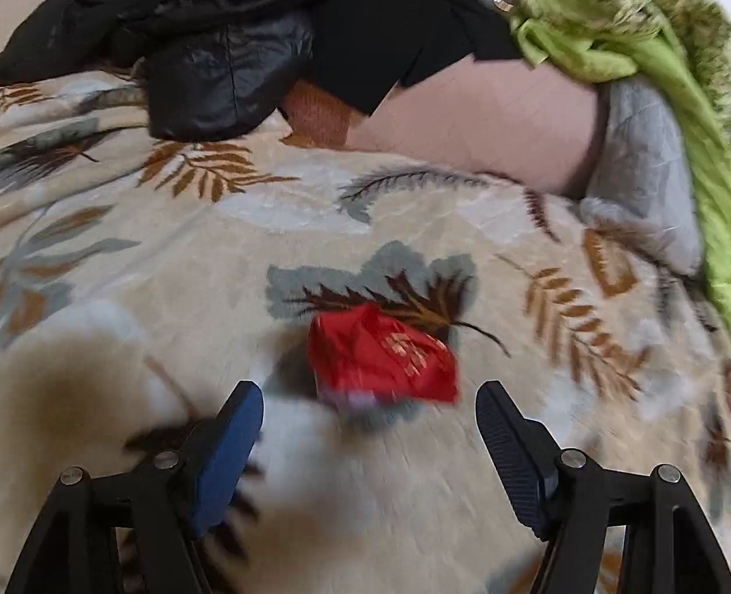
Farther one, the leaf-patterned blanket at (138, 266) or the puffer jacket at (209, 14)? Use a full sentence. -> Of the leaf-patterned blanket at (138, 266) and the puffer jacket at (209, 14), the more distant from the viewpoint is the puffer jacket.
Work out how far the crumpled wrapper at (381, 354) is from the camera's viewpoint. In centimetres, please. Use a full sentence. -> In camera coordinates, the crumpled wrapper at (381, 354) has a depth of 15.5cm.
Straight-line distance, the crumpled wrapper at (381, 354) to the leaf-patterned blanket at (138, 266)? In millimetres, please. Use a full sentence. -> The distance of the crumpled wrapper at (381, 354) from the leaf-patterned blanket at (138, 266) is about 145mm.
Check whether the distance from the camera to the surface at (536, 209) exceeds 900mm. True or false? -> False.
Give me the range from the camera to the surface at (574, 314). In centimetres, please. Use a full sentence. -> The camera sees the surface at (574, 314) at a depth of 27.3cm.
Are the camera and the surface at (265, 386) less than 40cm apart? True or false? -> True.
